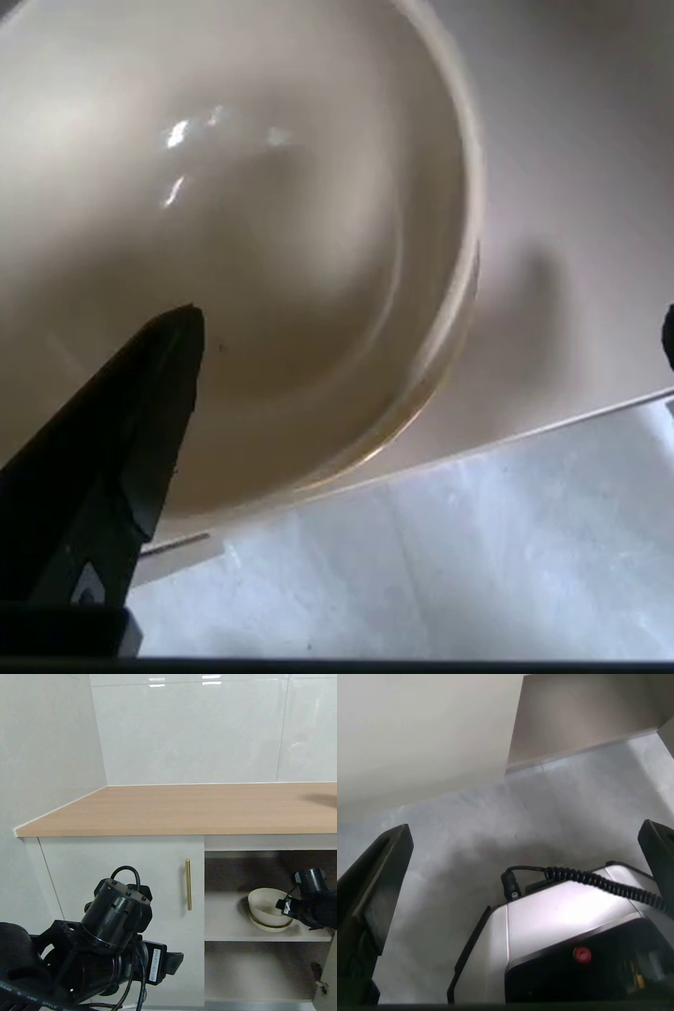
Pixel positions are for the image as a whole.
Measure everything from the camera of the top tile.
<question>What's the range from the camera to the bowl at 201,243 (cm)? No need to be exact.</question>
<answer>19 cm</answer>
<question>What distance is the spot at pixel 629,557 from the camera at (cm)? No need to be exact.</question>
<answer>53 cm</answer>
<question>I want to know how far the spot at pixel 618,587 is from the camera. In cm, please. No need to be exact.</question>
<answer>53 cm</answer>
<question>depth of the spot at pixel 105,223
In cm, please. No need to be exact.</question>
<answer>19 cm</answer>
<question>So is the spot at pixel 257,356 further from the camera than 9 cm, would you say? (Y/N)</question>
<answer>Y</answer>
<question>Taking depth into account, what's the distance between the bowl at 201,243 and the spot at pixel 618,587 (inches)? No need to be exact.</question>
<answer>20 in</answer>
